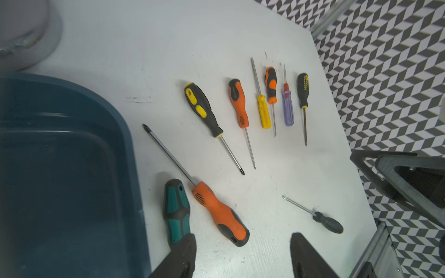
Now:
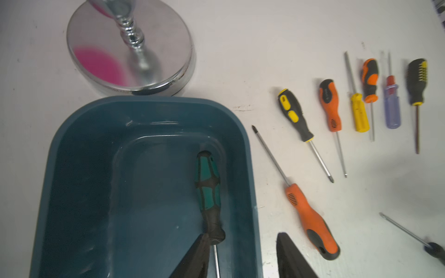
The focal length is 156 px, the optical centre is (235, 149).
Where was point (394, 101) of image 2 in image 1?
[289, 104]
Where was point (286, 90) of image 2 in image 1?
[192, 83]
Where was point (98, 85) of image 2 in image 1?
out of view
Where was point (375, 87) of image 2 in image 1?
[274, 91]
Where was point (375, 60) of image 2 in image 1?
[273, 69]
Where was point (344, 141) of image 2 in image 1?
[252, 136]
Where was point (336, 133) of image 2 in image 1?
[245, 129]
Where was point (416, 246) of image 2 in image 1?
[307, 217]
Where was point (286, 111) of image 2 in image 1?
[194, 106]
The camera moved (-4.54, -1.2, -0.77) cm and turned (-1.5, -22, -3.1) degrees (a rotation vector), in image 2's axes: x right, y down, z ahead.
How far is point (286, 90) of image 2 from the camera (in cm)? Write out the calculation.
Match in image 1: (192, 83)
Lens distortion: small
Corrected for the turn = (192, 83) rotated by (1.5, 22, 3.1) degrees = (257, 79)
Disparity in x = 257 - 286 = -29 px
Pixels from centre = 257 - 235 = 22 px
Depth = (focal length * move right - pixels from centre * move ahead) / disparity = (156 * (-4.54) - 22 * (-0.77)) / (-29) = (-708.24 - (-16.94)) / (-29) = -691.3 / (-29) = 23.8 cm
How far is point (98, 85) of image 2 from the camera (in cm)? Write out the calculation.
Match in image 1: out of view, so can't triangulate
Estimated depth ~ 19.8 cm
